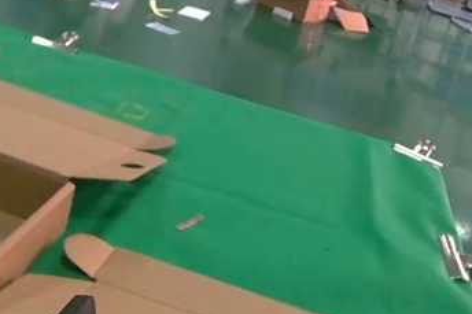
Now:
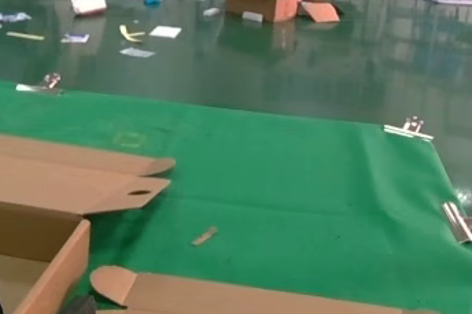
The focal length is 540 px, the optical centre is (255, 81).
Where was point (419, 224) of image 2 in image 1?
[412, 251]
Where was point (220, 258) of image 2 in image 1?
[201, 248]
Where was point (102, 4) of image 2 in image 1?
out of view
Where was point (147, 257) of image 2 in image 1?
[127, 232]
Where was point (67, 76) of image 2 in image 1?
[90, 39]
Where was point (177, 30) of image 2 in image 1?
[206, 14]
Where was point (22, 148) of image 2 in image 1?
[25, 100]
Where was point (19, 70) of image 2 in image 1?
[45, 25]
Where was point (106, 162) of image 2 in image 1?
[106, 129]
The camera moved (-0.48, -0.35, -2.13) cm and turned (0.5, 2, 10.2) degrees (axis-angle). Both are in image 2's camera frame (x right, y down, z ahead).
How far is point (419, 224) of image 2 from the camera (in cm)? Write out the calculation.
In image 1: (412, 251)
Lens distortion: small
With the camera's turn undone = (412, 251) rotated by (-0.5, -2, -10.2) degrees = (420, 226)
Disparity in y = 226 - 224 = 2 px, too small to triangulate
Depth ≈ 59.1 cm
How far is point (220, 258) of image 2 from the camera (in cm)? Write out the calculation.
In image 1: (201, 248)
Lens distortion: small
With the camera's turn undone = (201, 248) rotated by (-0.5, -2, -10.2) degrees = (213, 262)
Disparity in x = 213 - 220 = -7 px, too small to triangulate
Depth ≈ 51.0 cm
